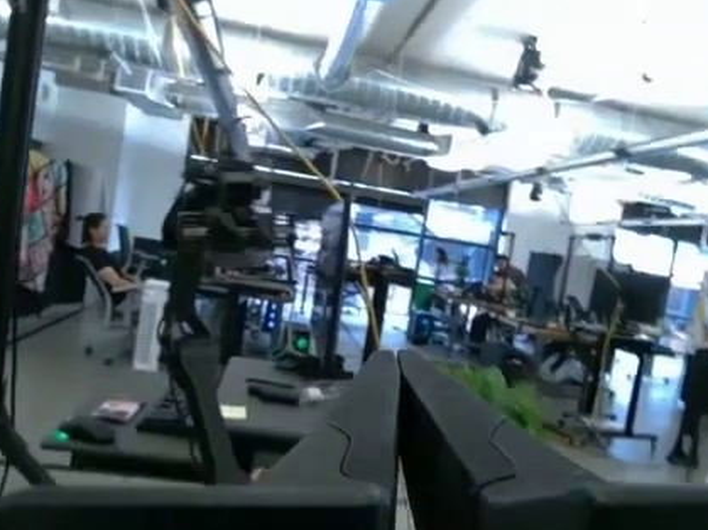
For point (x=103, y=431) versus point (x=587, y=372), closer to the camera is point (x=103, y=431).
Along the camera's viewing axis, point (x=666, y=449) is 14.2ft out.
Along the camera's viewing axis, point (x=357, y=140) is 17.4ft out.
